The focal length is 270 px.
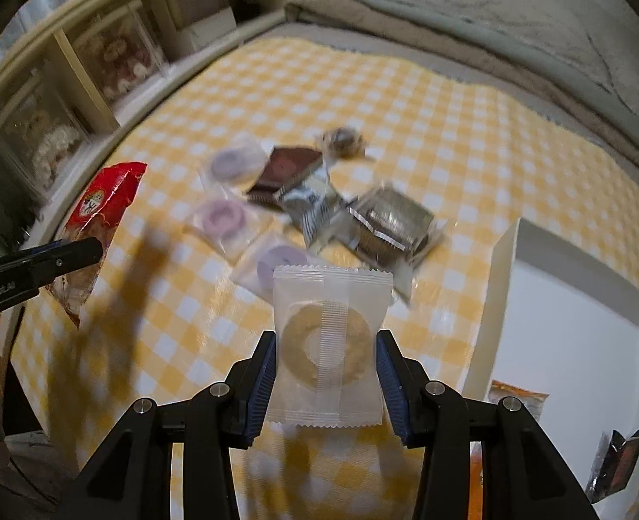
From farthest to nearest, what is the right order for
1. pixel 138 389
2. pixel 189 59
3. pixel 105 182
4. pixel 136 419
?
pixel 189 59 → pixel 138 389 → pixel 105 182 → pixel 136 419

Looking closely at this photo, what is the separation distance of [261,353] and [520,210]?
0.994 ft

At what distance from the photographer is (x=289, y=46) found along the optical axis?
1.332ft

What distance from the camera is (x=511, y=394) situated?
0.519ft

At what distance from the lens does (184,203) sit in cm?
26.3

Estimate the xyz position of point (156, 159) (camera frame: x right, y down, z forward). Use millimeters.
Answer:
(-220, -138, 296)

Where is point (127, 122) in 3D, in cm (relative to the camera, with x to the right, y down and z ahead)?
(-36.7, -26.7, 36.3)

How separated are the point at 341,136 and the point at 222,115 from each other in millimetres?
184

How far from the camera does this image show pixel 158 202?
26.6 centimetres

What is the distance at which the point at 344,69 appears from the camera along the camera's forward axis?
1.219 ft

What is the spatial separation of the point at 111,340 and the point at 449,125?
47.9 cm

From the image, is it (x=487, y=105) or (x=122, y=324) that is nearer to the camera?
(x=122, y=324)

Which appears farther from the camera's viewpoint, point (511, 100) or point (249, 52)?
point (249, 52)

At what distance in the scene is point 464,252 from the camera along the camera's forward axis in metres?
0.223

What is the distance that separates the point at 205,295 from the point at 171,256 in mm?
62

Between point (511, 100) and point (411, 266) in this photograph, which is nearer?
point (411, 266)

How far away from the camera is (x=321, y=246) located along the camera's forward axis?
0.765 feet

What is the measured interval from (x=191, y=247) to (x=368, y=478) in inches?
10.06

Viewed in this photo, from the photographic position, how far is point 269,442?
16.6cm

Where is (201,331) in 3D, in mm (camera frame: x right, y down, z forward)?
(-101, 60, 206)

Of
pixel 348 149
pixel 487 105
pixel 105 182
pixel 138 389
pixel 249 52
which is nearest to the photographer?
pixel 105 182

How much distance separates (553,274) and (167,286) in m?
0.386

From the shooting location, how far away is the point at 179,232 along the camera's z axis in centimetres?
24.9
